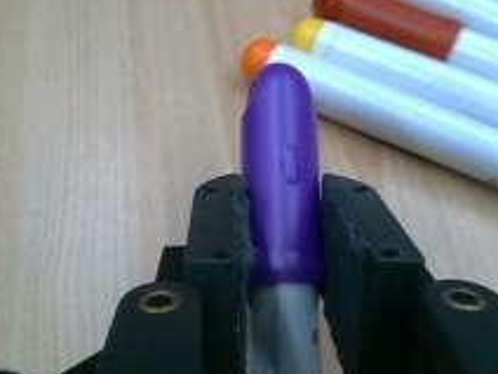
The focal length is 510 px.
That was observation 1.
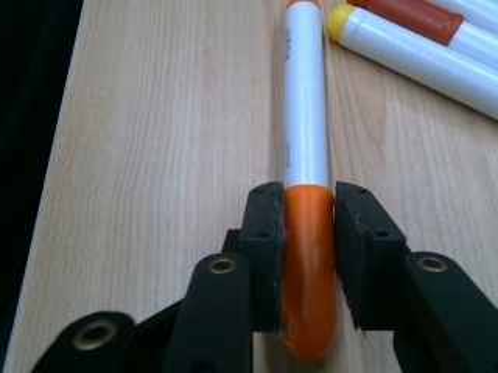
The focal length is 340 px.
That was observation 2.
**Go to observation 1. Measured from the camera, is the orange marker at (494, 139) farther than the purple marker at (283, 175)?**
Yep.

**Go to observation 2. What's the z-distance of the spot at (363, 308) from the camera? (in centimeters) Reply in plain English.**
Approximately 7.0 centimetres.

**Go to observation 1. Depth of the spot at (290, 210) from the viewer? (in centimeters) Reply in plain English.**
The spot at (290, 210) sits about 9.7 centimetres away.

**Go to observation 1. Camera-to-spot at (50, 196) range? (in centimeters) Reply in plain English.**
14.3 centimetres or so.

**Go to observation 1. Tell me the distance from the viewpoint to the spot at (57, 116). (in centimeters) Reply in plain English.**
Approximately 15.7 centimetres.

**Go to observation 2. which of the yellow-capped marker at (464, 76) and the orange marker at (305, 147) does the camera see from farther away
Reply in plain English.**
The yellow-capped marker is deeper.

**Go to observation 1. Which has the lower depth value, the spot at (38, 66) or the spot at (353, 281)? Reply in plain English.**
The spot at (353, 281).

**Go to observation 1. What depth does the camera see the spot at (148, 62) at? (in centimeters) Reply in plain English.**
Looks like 16.8 centimetres.

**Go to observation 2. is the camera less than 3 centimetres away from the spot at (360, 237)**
Nope.

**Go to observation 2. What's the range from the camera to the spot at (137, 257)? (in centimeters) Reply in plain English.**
Close to 11.4 centimetres.

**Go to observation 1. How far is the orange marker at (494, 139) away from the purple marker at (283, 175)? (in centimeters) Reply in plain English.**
Looks like 6.9 centimetres.

